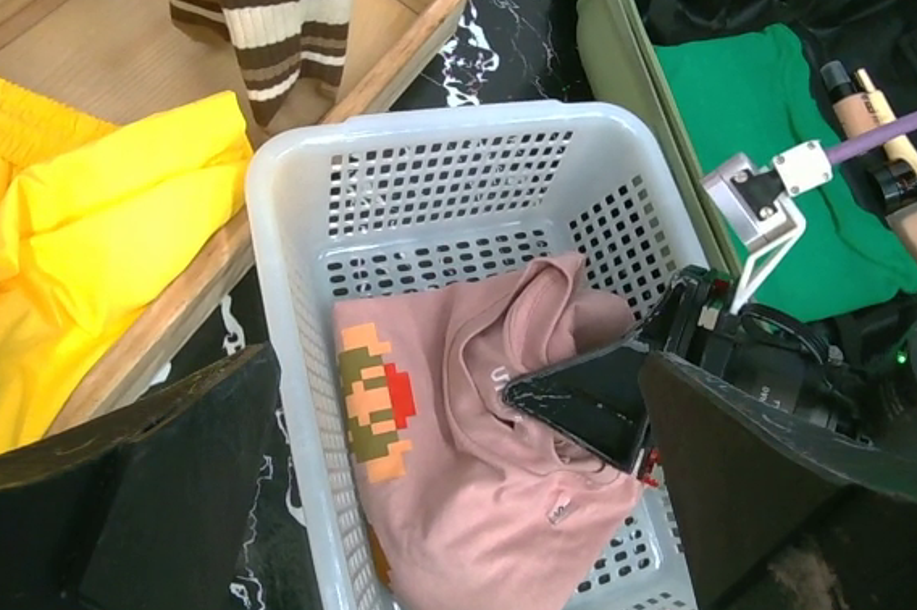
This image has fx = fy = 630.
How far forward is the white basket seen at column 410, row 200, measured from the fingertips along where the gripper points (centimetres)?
22.1 cm.
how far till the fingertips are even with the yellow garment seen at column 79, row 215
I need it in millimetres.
155 mm.
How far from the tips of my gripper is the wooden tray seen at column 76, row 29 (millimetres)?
442 mm.
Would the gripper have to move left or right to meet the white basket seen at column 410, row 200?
Left.
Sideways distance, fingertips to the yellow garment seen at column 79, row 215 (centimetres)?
20.5 cm left.
